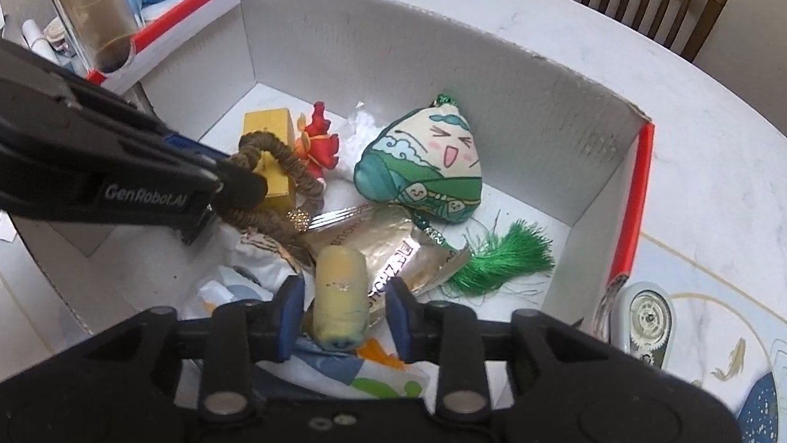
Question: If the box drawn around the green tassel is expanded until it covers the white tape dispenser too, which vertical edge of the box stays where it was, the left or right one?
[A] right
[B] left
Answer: B

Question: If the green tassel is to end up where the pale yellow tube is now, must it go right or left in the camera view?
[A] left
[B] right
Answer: A

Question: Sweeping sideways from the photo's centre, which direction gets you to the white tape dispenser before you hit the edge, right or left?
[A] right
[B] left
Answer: A

